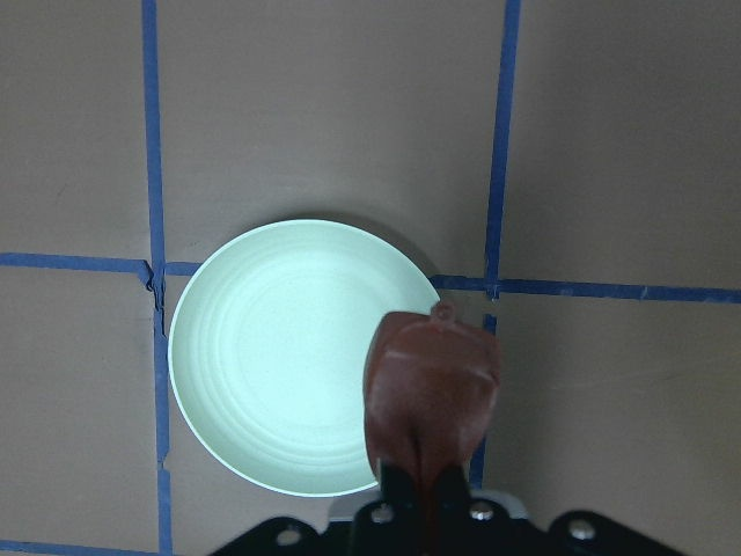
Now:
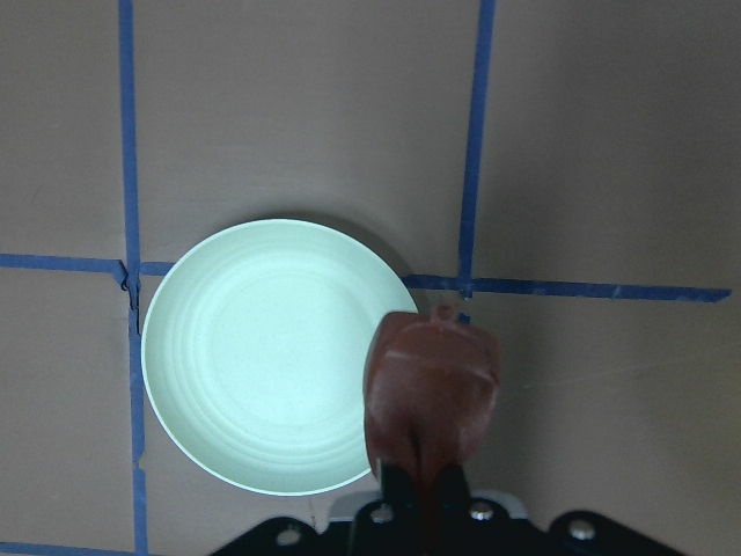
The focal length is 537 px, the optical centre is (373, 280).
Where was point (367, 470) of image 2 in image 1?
hidden
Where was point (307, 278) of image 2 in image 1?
[333, 279]
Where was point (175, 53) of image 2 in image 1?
[201, 53]
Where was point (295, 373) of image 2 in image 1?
[321, 374]
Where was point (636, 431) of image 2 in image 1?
[662, 431]
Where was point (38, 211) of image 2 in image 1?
[63, 211]
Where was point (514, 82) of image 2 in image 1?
[544, 81]
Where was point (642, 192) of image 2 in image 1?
[671, 192]
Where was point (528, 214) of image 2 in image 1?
[556, 214]
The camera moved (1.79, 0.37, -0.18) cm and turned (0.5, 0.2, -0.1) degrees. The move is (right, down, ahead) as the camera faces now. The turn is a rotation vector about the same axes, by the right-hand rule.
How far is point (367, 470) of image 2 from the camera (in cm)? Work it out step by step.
Match in image 1: hidden, so can't triangulate
Depth by eye ≈ 36.9 cm
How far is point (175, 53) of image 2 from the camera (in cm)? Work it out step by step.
Match in image 1: (201, 53)
Lens distortion: small
With the camera's turn undone = (201, 53) rotated by (-0.5, -0.2, 0.1) degrees = (200, 58)
Parallax in x = 200 − 175 = 25 px
Pixels from centre = 200 − 373 = -173 px
Depth = (focal length × move right − pixels from centre × move ahead) / parallax = (537 × 1.79 − (-173) × (-0.18)) / 25 = (961.23 − 31.14) / 25 = 930.09 / 25 = 37.2 cm
